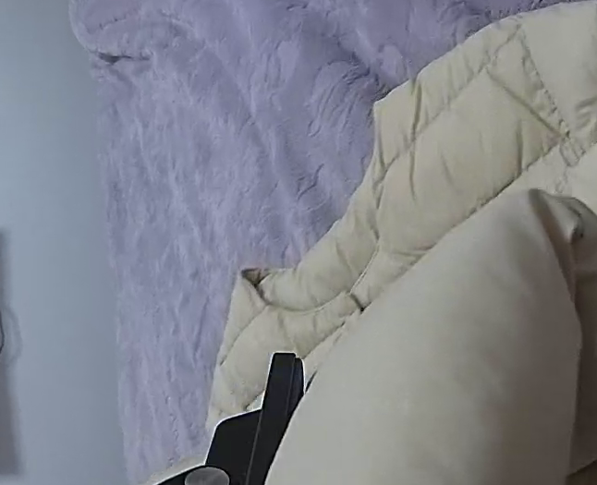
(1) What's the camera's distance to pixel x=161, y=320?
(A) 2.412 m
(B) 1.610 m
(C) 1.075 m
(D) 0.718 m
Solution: D
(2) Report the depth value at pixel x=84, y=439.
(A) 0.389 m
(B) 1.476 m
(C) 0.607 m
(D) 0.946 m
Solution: B
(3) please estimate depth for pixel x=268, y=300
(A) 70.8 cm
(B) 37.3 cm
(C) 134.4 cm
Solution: B
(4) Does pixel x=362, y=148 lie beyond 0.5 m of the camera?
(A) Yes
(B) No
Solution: B
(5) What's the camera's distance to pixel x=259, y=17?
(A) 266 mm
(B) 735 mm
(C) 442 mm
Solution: C
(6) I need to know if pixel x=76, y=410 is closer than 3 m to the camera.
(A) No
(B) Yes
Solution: B
